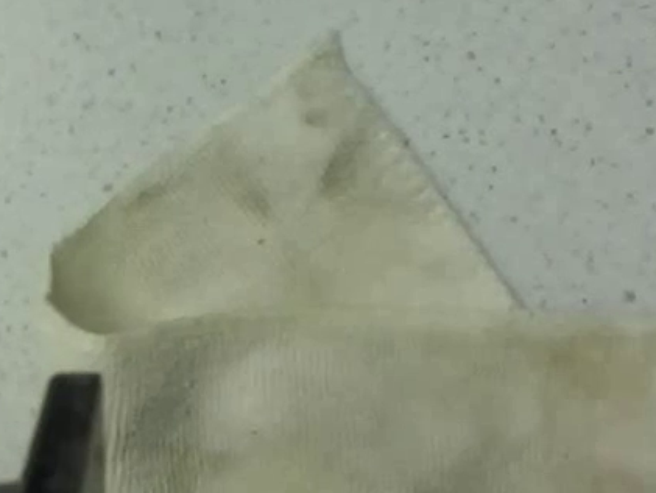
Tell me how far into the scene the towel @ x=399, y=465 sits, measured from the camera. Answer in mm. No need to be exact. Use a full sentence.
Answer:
The z-distance from the camera to the towel @ x=399, y=465 is 294 mm.
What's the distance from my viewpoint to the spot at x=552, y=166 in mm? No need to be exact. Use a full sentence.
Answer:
Along the camera's viewing axis, the spot at x=552, y=166 is 315 mm out.
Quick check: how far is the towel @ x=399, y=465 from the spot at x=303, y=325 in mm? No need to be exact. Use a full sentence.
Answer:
The towel @ x=399, y=465 and the spot at x=303, y=325 are 43 mm apart.
